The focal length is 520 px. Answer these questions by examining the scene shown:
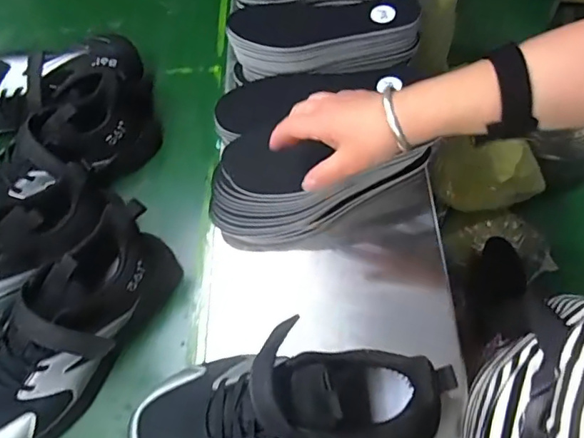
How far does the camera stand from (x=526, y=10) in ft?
5.258

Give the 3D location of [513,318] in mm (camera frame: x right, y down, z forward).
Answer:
(441, 193, 1035)

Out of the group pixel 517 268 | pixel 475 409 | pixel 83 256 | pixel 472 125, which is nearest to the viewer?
pixel 472 125

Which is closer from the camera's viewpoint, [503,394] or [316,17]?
[503,394]

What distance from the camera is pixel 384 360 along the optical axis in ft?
1.324

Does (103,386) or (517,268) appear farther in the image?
(517,268)

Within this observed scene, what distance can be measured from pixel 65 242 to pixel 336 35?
355 millimetres

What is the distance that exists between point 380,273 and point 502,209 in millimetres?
607

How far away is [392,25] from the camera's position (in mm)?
552

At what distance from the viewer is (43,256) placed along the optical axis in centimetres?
51.3

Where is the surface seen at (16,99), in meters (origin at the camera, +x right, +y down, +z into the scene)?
(-0.322, -0.143, 0.605)

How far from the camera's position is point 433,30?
3.648ft

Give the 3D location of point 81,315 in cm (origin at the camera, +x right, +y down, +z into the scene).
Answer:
(-18.3, 8.2, 47.1)

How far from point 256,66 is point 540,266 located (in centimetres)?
84.5

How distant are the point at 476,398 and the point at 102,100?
18.95 inches

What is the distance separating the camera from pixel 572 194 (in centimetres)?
141.9

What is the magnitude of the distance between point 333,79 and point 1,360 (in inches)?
16.50

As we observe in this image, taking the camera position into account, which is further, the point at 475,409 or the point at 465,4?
the point at 465,4

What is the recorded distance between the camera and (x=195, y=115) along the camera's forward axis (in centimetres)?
64.8

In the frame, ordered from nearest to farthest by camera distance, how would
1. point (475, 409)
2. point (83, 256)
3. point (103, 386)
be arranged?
1. point (475, 409)
2. point (83, 256)
3. point (103, 386)

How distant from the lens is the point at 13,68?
60.7 centimetres

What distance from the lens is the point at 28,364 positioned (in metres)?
0.470

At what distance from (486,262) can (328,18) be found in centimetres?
70.0
